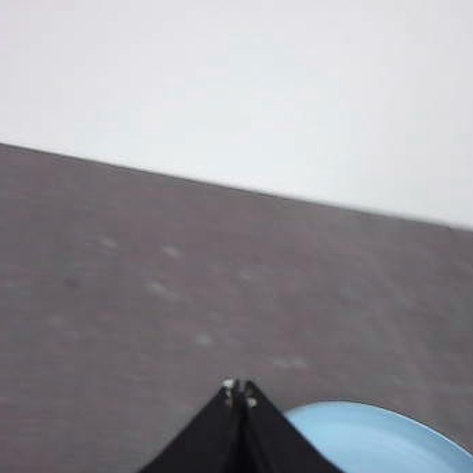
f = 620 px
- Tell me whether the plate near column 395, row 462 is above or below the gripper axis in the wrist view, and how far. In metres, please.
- Seen from the wrist camera, the plate near column 395, row 462 sits off the gripper axis vertically, at 0.222 m down.
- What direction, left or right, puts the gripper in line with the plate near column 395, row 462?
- Compared with the jaws, the plate near column 395, row 462 is off to the right.
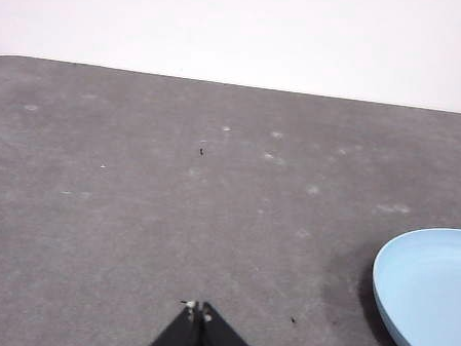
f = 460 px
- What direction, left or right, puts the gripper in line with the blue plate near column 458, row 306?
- Compared with the jaws, the blue plate near column 458, row 306 is off to the right.
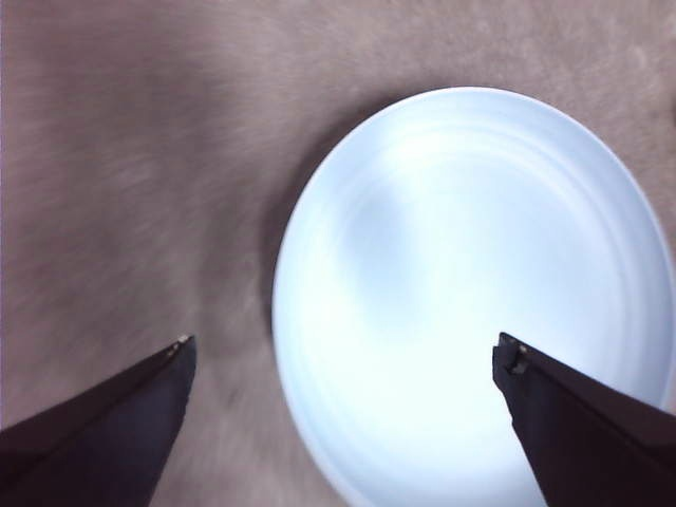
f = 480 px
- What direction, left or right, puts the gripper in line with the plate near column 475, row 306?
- Compared with the jaws, the plate near column 475, row 306 is off to the right.
